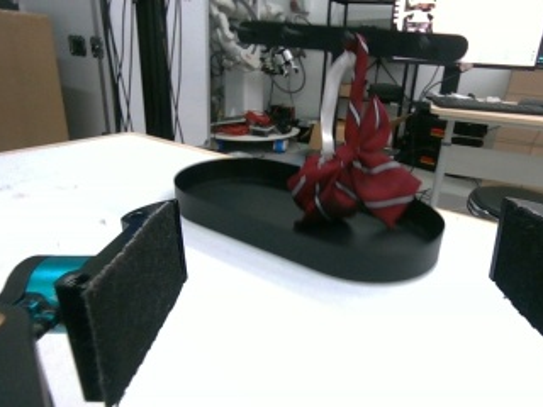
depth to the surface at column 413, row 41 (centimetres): 30.7
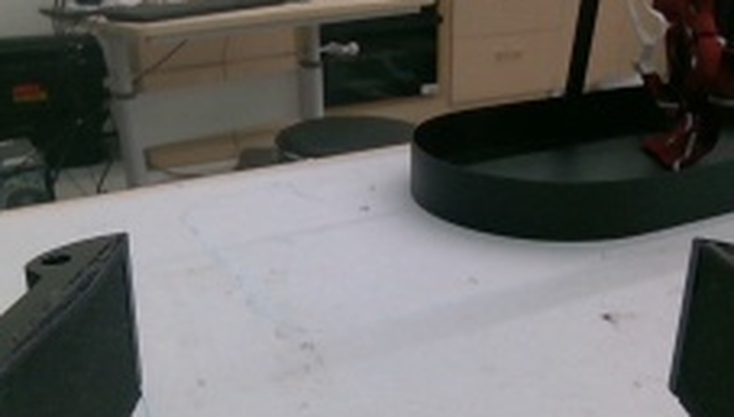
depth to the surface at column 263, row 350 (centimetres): 25.8
